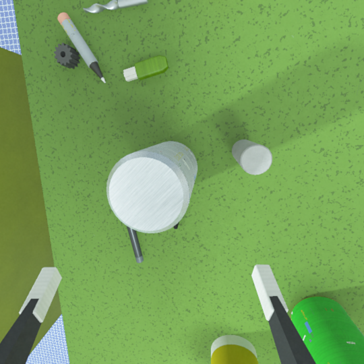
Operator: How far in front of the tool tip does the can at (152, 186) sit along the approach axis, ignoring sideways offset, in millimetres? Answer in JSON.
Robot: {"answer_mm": 60}
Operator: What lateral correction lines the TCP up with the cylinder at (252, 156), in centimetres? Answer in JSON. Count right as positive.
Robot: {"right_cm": 7.8}
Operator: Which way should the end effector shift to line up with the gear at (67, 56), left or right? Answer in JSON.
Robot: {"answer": "left"}
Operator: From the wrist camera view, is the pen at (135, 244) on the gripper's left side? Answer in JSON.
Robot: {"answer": true}
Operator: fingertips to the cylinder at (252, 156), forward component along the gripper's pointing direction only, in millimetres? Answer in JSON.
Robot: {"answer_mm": 94}
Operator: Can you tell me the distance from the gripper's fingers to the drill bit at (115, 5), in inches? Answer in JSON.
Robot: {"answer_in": 11.0}
